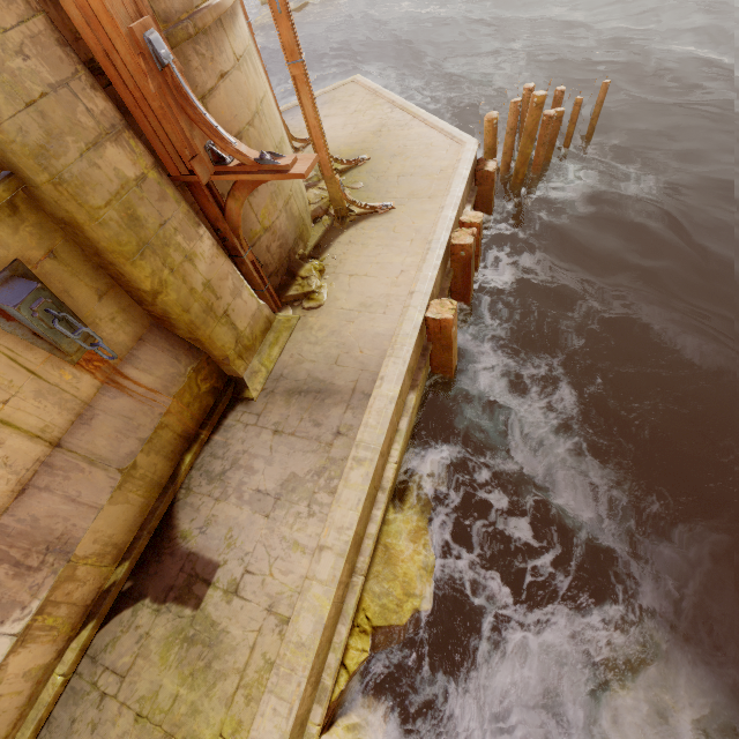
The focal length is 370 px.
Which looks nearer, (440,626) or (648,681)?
(648,681)

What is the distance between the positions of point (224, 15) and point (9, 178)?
11.0 ft

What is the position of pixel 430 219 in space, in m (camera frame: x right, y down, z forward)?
(1.09, -2.68, 6.63)

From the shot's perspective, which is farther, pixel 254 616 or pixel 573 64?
pixel 573 64

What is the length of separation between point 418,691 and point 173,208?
22.2ft

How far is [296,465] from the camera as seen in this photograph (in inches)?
177

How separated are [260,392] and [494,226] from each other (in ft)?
25.8

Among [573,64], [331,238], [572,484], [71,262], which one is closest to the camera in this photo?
[71,262]

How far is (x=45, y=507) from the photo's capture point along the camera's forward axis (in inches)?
141

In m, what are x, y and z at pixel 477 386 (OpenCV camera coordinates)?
(2.14, 0.33, 7.33)

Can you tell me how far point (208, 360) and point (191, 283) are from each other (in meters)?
1.08

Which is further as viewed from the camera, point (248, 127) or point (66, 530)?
point (248, 127)

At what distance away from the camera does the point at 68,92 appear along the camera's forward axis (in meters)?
3.08

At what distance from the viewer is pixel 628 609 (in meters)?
4.77

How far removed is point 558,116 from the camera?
27.8ft

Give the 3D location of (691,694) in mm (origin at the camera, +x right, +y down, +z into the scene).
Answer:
(3604, 3642, 4141)

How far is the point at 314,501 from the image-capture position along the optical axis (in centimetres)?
421

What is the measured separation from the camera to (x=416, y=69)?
16.8 meters

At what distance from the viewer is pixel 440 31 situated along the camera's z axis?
18.9 meters

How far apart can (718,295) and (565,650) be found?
23.8 feet

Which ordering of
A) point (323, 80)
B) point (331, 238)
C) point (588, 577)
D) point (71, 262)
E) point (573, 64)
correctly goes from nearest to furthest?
point (71, 262), point (588, 577), point (331, 238), point (573, 64), point (323, 80)

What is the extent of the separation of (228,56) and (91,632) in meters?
6.72

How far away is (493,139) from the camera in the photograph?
798cm
